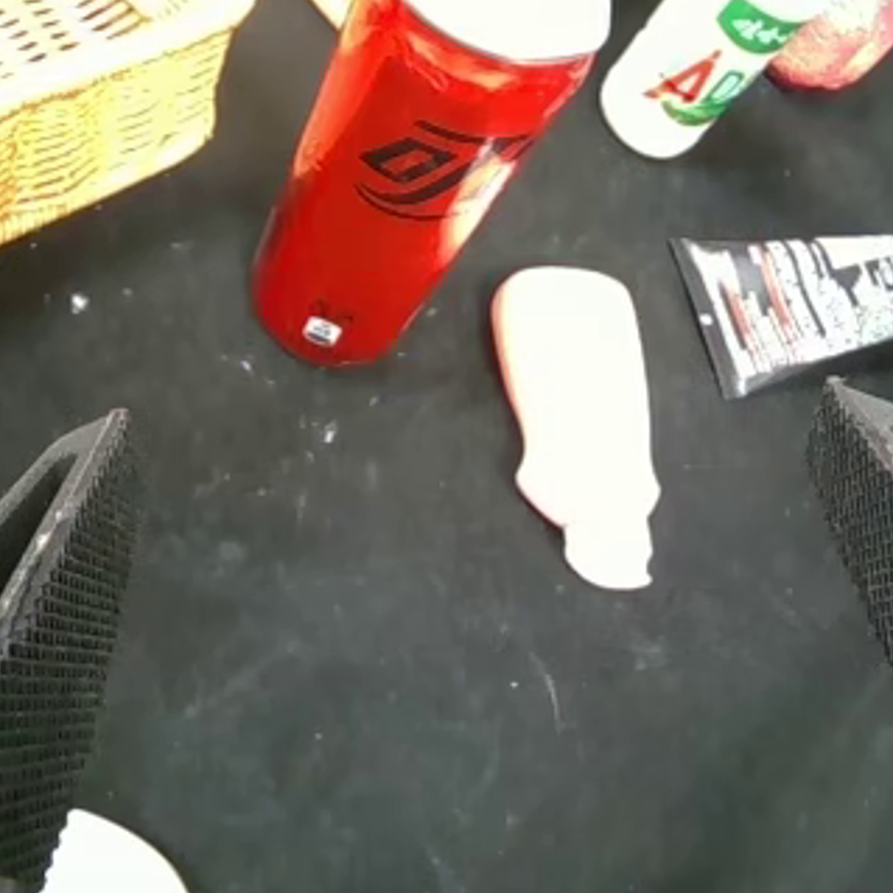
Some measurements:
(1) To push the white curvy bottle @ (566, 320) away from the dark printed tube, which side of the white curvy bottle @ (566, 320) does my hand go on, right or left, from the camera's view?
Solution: right
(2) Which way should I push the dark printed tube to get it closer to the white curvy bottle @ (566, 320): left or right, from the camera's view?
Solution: left
